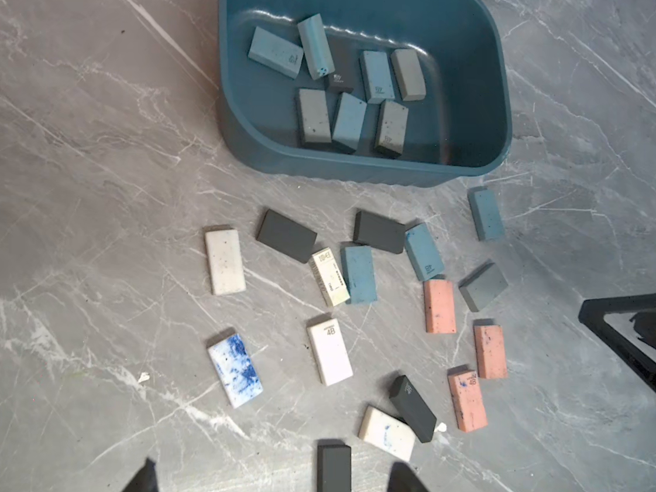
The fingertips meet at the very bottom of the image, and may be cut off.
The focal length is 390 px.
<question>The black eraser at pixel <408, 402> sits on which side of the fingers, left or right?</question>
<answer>Right.</answer>
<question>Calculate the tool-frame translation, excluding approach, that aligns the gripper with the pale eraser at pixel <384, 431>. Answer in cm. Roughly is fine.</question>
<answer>Right: 8cm, then down: 16cm.</answer>
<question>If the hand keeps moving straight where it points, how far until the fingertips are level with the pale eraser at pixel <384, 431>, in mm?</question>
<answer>Around 157mm.</answer>
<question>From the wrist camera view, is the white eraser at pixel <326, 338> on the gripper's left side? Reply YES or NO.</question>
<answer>NO.</answer>
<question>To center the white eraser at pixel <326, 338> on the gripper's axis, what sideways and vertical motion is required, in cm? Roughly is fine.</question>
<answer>Right: 4cm, then down: 10cm.</answer>
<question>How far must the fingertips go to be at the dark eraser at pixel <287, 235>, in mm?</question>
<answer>Around 226mm.</answer>
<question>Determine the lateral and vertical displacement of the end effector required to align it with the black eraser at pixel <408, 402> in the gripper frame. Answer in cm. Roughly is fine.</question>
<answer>Right: 10cm, then down: 15cm.</answer>
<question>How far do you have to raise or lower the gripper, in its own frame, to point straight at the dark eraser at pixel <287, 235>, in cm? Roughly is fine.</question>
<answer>Down: 3cm.</answer>
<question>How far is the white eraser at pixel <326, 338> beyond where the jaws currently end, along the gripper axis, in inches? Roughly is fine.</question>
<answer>Around 7in.</answer>
